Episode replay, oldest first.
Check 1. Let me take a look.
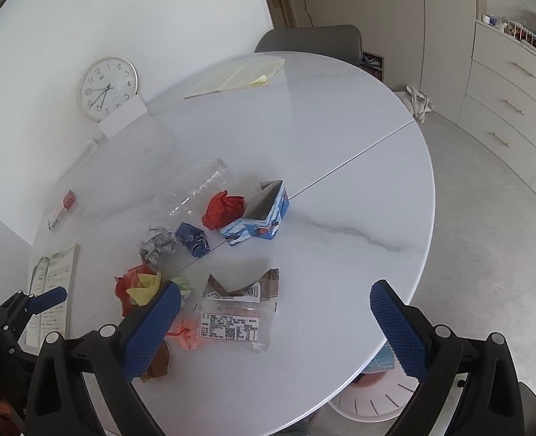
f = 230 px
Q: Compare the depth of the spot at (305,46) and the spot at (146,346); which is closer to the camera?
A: spot at (146,346)
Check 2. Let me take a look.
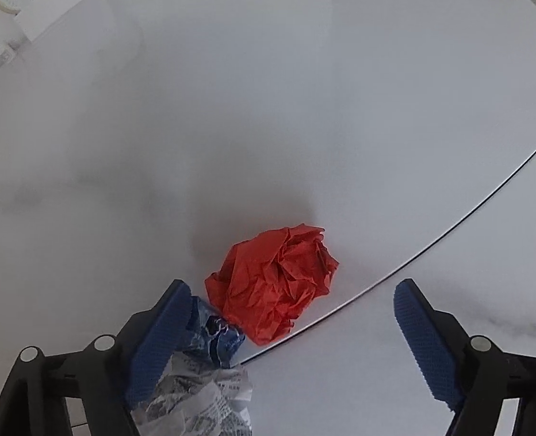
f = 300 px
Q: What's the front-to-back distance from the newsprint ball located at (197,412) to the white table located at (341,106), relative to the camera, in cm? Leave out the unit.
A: 8.5
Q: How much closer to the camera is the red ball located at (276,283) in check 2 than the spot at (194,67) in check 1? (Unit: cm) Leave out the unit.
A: 64.1
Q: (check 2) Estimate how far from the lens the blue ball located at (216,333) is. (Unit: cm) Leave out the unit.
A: 13.7
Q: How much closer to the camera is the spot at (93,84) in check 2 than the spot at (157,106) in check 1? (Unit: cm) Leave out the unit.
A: 44.9
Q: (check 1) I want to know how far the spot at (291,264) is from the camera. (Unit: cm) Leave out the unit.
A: 27.5
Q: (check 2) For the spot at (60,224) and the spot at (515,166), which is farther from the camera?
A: spot at (60,224)
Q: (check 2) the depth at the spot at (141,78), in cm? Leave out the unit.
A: 24.0
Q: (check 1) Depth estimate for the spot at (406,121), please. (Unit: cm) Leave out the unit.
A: 36.5
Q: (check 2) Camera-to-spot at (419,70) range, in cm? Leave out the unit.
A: 18.8
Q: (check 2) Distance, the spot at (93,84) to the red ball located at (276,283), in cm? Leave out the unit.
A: 29.6
